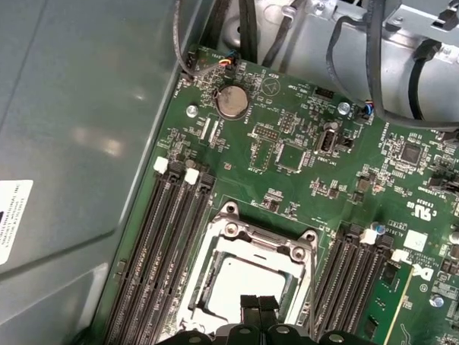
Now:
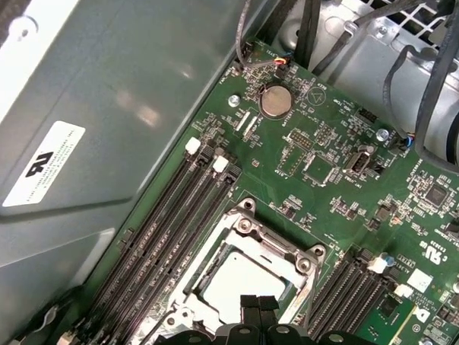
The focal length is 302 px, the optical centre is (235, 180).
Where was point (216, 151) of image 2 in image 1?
[186, 164]
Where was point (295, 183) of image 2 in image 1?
[271, 176]
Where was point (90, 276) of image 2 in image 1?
[96, 315]
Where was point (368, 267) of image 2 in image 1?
[361, 241]
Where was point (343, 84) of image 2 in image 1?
[296, 69]
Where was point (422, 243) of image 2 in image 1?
[409, 204]
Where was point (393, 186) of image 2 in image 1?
[367, 155]
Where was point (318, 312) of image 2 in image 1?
[323, 296]
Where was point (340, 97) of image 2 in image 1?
[295, 82]
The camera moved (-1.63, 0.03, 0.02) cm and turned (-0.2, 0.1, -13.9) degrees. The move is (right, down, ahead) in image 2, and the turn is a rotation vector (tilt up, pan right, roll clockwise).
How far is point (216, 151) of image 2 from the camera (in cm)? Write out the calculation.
In image 1: (186, 164)
Lens distortion: small
Without the rotation = (186, 164) rotated by (0.2, -0.1, 13.9) degrees = (191, 152)
Parallax in x = 191 − 216 = -25 px
Pixels from centre = 191 − 235 = -44 px
Depth = (focal length × move right − pixels from centre × move ahead) ÷ parallax = (302 × (-1.63) − (-44) × 0.02) ÷ (-25) = (-492.26 − (-0.88)) ÷ (-25) = -491.38 ÷ (-25) = 19.7 cm
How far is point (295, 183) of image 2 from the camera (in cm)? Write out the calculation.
In image 1: (271, 176)
Lens distortion: small
Without the rotation = (271, 176) rotated by (0.2, -0.1, 13.9) degrees = (271, 184)
Parallax in x = 271 − 295 = -24 px
Pixels from centre = 271 − 235 = 36 px
Depth = (focal length × move right − pixels from centre × move ahead) ÷ parallax = (302 × (-1.63) − 36 × 0.02) ÷ (-24) = (-492.26 − 0.72) ÷ (-24) = -492.98 ÷ (-24) = 20.5 cm
